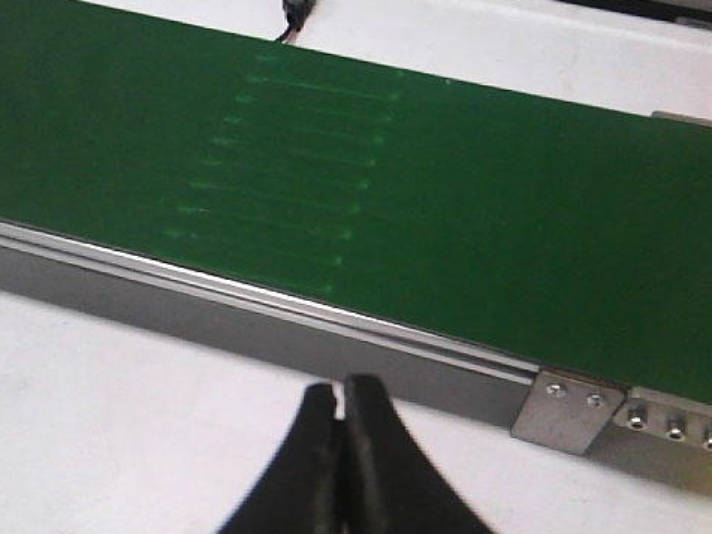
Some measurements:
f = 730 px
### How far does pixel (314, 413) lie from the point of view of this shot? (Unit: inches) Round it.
4in.

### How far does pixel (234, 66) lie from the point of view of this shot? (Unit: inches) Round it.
15in.

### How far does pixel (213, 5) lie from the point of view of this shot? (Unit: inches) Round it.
20in.

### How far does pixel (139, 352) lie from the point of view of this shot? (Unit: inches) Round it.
14in.

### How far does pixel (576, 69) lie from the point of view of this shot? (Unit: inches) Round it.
19in.

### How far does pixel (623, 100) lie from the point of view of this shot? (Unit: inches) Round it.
18in.

